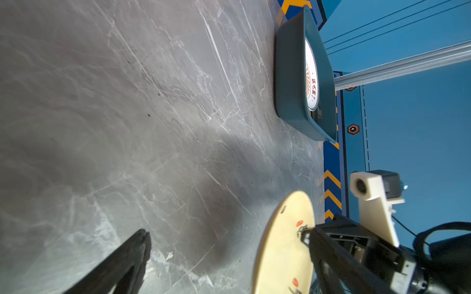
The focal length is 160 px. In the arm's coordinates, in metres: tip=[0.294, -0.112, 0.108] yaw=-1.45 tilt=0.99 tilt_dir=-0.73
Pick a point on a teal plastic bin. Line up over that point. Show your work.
Teal plastic bin: pixel (298, 30)
Going straight down, the gripper lands at: (150, 210)
Gap right in the picture ≈ 0.247 m
Gap up in the picture ≈ 0.291 m
Picture right, in the arm's axes = (cos(yaw), sin(yaw)) = (cos(-1.45), sin(-1.45)) = (0.121, -0.993)
Picture up, in the arm's axes = (-sin(yaw), cos(yaw)) = (0.993, 0.121)
Move = gap right × picture right + gap up × picture up = 0.247 × (0.121, -0.993) + 0.291 × (0.993, 0.121) = (0.319, -0.210) m
Goal = tip + move = (0.294, -0.112) + (0.319, -0.210) = (0.613, -0.322) m
Distance to move = √(0.319² + (-0.210)²) = 0.382 m
Already lined up (within 0.02 m)? 0.382 ≥ 0.02, so no
